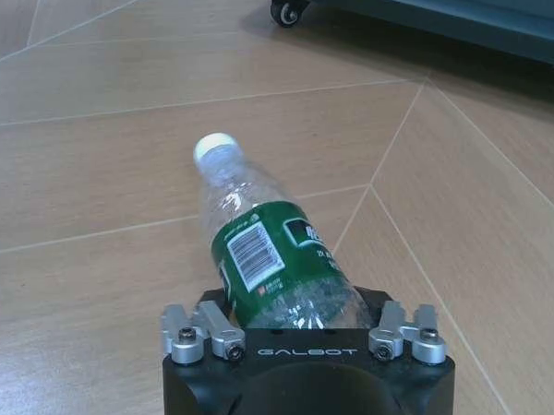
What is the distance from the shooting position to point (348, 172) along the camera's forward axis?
0.30 metres

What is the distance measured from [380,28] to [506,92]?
6.90 inches

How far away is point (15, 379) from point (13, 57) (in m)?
0.34

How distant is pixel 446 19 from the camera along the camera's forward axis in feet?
1.13

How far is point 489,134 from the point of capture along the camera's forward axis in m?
0.34

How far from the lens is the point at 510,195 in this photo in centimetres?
29.1

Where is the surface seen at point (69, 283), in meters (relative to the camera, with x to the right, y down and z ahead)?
(-0.129, 0.047, 0.222)

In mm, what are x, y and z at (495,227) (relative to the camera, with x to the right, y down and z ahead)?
(164, 15, 269)

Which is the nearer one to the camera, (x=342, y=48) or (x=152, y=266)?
(x=152, y=266)

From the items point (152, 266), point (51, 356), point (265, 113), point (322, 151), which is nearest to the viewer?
point (51, 356)

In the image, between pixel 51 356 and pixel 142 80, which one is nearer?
pixel 51 356

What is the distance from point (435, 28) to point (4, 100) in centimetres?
41.3

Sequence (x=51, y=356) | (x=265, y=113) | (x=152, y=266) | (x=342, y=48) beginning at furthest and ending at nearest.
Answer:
(x=342, y=48) → (x=265, y=113) → (x=152, y=266) → (x=51, y=356)

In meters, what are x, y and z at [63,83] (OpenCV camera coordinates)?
(-0.207, -0.120, 0.350)

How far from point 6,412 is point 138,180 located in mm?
162

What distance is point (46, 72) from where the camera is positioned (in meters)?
0.36

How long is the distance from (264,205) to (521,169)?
258mm

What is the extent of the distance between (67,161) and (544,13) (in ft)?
1.46

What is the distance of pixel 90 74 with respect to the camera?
1.192 feet

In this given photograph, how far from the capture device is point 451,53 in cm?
43.4

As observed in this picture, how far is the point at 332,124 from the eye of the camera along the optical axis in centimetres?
33.5

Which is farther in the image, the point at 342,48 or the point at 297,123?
the point at 342,48

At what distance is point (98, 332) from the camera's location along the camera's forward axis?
0.20m
